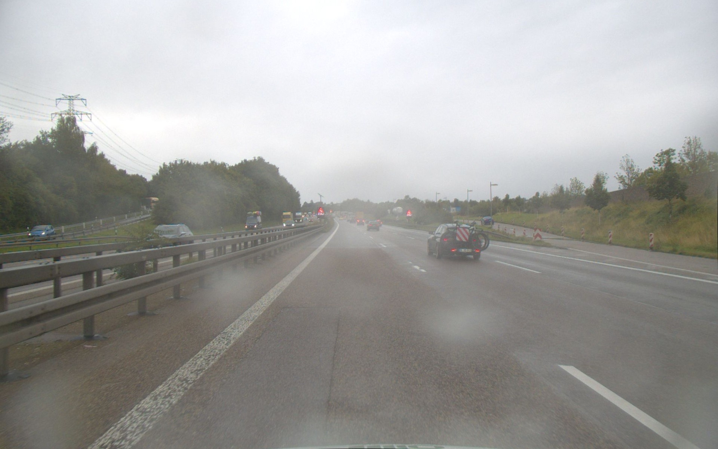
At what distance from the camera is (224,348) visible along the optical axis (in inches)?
289

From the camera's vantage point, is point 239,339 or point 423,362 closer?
point 423,362

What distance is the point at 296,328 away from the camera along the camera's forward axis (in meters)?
8.80

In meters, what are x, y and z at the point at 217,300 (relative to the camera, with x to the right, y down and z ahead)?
(-2.89, 1.48, 11.79)

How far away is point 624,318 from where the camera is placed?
9883 millimetres

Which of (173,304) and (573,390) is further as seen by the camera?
(173,304)

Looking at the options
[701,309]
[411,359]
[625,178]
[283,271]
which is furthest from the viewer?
[625,178]

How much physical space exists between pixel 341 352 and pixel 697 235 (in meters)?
39.3

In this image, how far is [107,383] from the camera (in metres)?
5.73

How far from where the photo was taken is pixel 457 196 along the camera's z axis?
2327 centimetres

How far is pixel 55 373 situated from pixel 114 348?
3.93 ft

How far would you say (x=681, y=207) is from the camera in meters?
51.0

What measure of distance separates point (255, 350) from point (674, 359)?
4.88m

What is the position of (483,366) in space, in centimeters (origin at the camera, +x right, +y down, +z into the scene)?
(128, 149, 650)

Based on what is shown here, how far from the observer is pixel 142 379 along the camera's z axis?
5915 millimetres

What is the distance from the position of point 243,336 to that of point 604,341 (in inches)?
188

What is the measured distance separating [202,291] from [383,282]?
453cm

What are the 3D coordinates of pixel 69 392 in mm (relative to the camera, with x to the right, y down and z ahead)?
(-2682, 1481, 5477)

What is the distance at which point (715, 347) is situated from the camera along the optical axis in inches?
300

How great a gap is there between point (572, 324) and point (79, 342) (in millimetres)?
6952

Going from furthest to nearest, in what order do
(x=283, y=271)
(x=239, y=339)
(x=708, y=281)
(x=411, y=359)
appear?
(x=283, y=271), (x=708, y=281), (x=239, y=339), (x=411, y=359)

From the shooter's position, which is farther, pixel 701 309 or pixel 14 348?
pixel 701 309

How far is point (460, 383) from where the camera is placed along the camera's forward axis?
5.85 m
